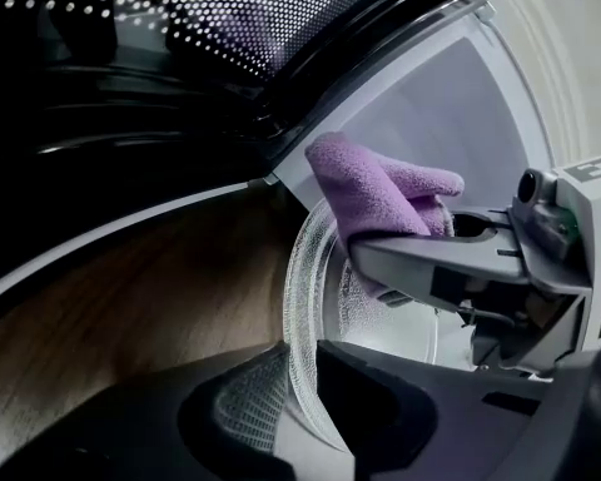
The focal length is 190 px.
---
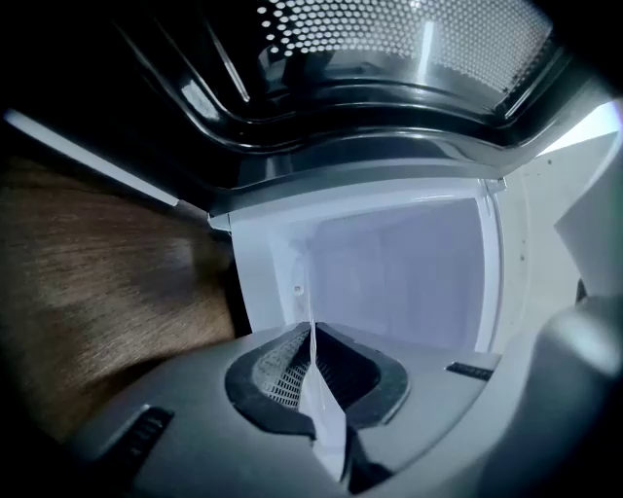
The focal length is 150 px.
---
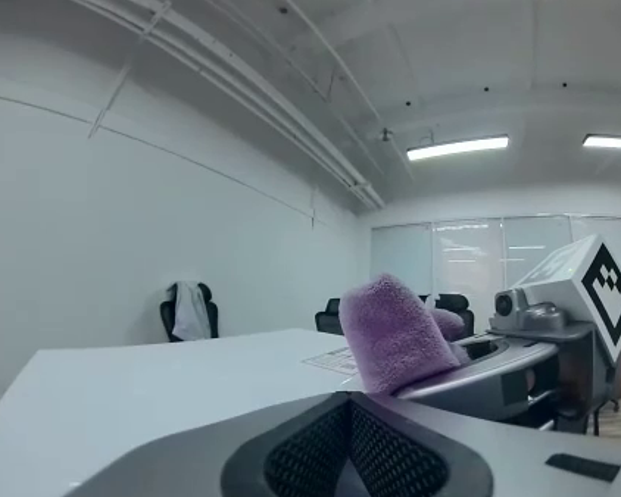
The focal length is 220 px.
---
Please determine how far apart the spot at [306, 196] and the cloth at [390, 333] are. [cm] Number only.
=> 307.4
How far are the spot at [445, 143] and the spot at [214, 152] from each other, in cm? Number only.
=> 260.0
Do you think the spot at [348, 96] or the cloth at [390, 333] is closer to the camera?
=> cloth at [390, 333]
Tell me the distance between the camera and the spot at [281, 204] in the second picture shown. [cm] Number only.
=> 9.1
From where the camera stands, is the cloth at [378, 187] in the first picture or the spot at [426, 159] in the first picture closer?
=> cloth at [378, 187] in the first picture
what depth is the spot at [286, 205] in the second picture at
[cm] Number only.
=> 9.2
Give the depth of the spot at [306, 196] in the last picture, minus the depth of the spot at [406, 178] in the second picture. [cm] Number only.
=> 301.0
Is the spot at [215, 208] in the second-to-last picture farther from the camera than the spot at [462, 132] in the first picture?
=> no
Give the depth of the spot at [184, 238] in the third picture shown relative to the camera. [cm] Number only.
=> 174.4
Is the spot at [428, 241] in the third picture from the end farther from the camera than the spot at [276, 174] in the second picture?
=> yes
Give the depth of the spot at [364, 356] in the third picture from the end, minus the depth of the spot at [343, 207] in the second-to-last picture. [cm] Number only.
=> -2.2
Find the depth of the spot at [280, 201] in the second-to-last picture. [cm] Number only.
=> 9.0
